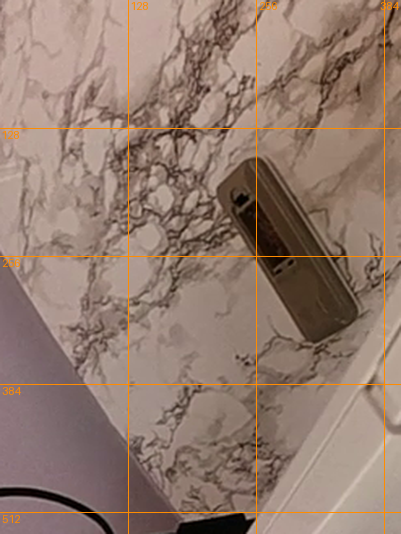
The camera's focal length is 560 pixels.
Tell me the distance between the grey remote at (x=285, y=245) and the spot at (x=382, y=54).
My estimate is 13.9 centimetres.

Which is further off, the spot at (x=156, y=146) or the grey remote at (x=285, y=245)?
the spot at (x=156, y=146)

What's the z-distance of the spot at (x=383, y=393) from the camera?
7.9 centimetres, roughly.

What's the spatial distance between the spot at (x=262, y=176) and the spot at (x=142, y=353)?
Looks like 25.6 centimetres.

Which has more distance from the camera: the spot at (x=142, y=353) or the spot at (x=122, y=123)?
The more distant is the spot at (x=142, y=353).

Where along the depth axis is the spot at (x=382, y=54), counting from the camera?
The camera is 30.5 centimetres from the spot at (x=382, y=54).

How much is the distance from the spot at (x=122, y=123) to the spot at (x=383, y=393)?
It's about 43.5 centimetres.

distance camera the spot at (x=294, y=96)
35.4 centimetres.

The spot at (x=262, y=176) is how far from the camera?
Maybe 37.0 centimetres.

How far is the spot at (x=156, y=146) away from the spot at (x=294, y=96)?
Around 14.1 centimetres.

